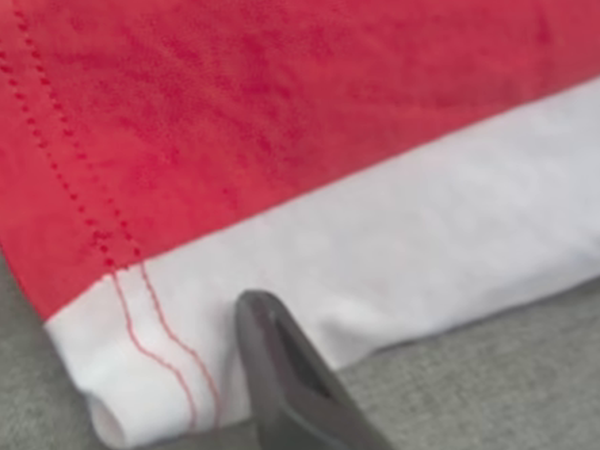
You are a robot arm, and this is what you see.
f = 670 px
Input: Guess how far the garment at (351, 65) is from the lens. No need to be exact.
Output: 11 centimetres
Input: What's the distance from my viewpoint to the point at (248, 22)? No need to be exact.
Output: 11 centimetres
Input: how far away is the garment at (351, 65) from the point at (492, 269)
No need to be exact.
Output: 4 centimetres
